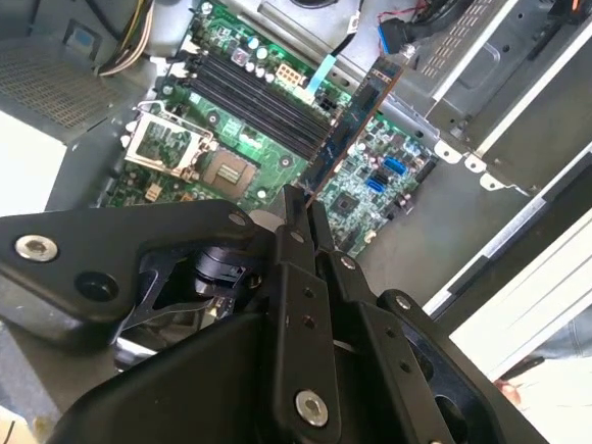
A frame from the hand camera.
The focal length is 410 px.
Q1. Work out how far the spot at pixel (91, 336) is from the spot at pixel (54, 313). Report lengths in centimetres. Tell me briefly.
A1. Straight line: 0.7 cm.

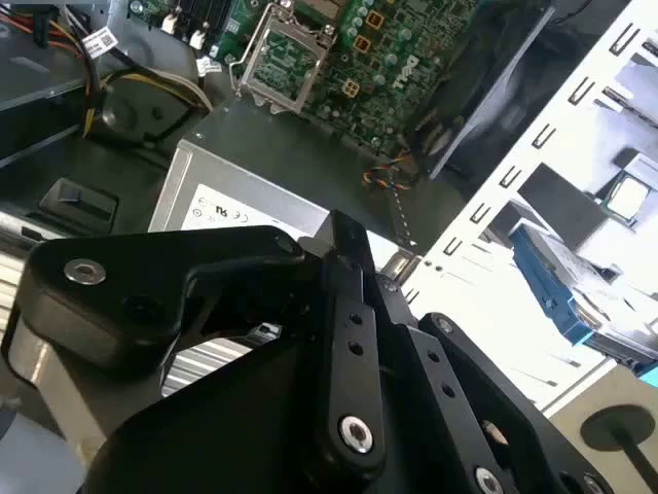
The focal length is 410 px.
Q2. Work out how far the spot at pixel (294, 319) is from the spot at pixel (377, 210). Report lengths in centimetres. Tell me briefly.
A2. Straight line: 15.8 cm.

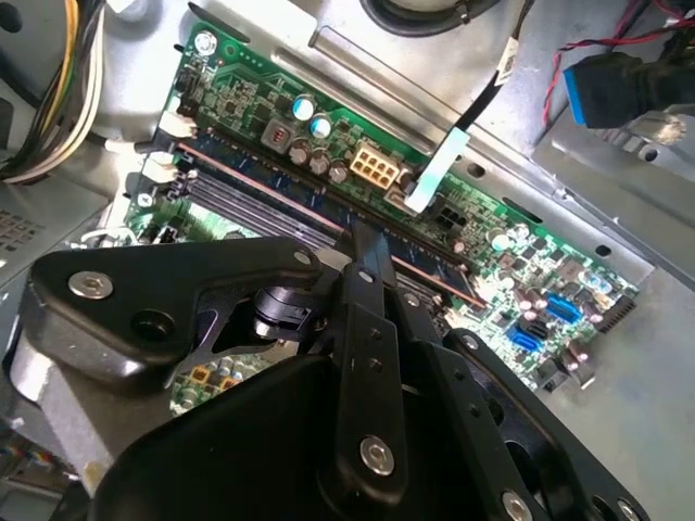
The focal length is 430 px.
Q3. Work out how far the spot at pixel (467, 28) is from the spot at pixel (387, 56). Report lengths in centimetres. Tell me briefly.
A3. Straight line: 3.4 cm.

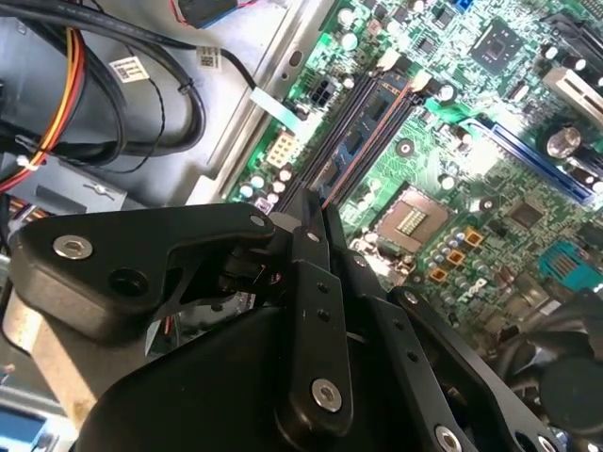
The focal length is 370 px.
Q4. Work out how far the spot at pixel (276, 261) is from the spot at pixel (348, 338). Report lengths in centimetres. Tell me briefly.
A4. Straight line: 3.3 cm.

